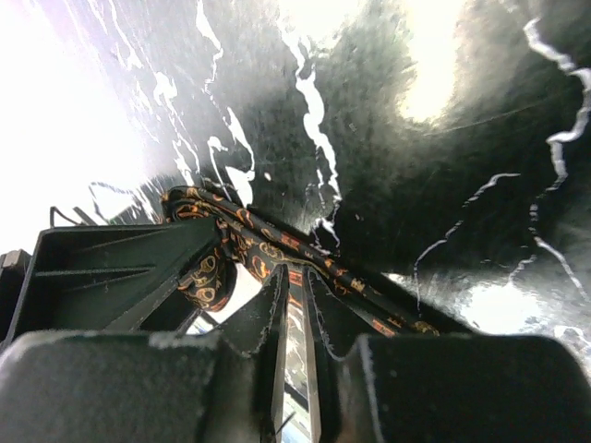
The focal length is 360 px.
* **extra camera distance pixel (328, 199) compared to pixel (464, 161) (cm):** 4.0
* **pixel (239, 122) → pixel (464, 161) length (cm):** 7.5
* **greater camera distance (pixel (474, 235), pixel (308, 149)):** pixel (308, 149)
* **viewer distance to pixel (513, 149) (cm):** 6.5
